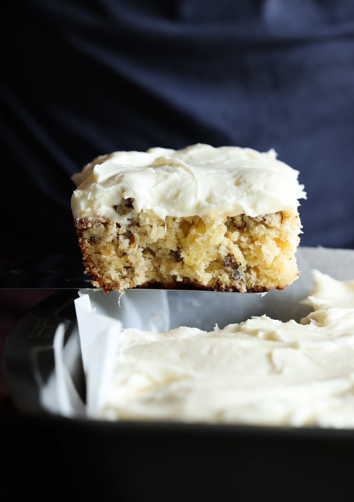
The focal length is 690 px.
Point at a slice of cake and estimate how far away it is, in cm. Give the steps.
Pixel: (188, 218)
Edge pixels: (73, 214), (298, 222)
Span in pixels = √((298 − 73)² + (222 − 214)²) = 225 px
Actual span ≈ 7.0 cm
Depth = focal length × actual span / span in pixels = 690 × 7.0 / 225 = 21.5 cm
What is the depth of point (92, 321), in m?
0.180
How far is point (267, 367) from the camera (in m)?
0.177
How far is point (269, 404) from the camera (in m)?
0.161
